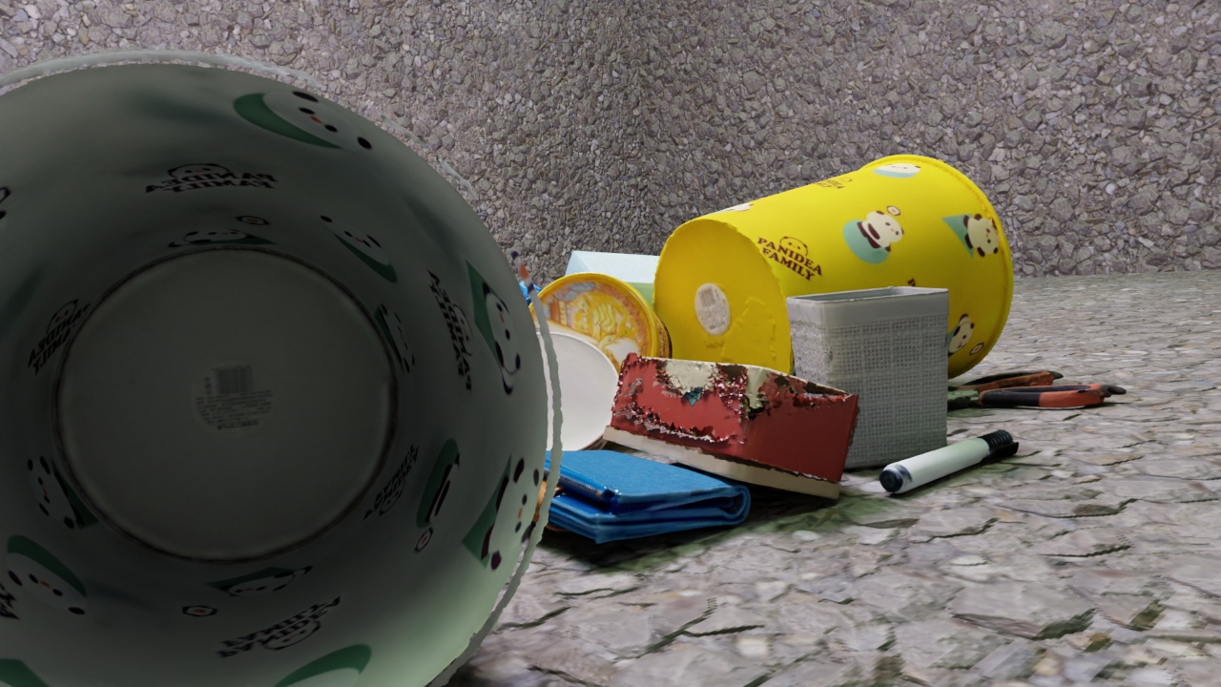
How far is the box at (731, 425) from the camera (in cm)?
56.6
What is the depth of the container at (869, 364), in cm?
60.8
